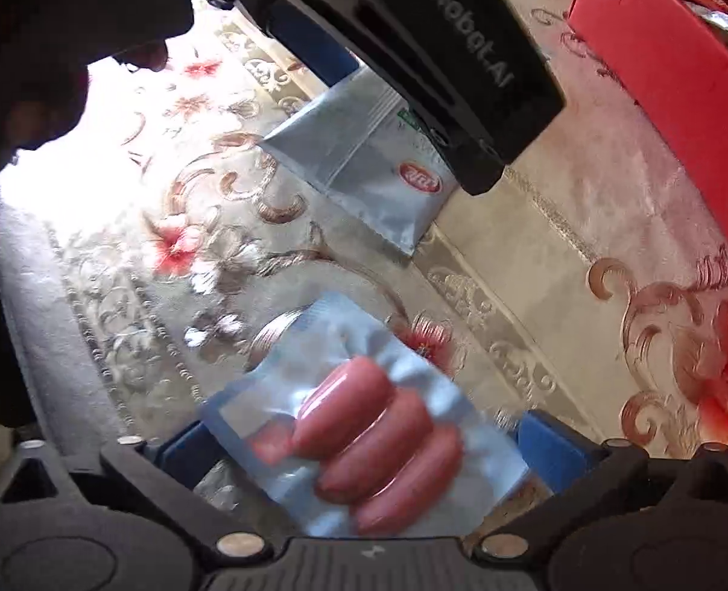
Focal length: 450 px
camera range to the spot at (392, 465)	5 inches
the spot at (695, 409) / the spot at (224, 369) distance	7 inches
dist the spot at (687, 391) to the spot at (402, 420)	5 inches
Euclidean distance the spot at (268, 197) to the spot at (392, 465)	5 inches
depth of the spot at (402, 420)	5 inches
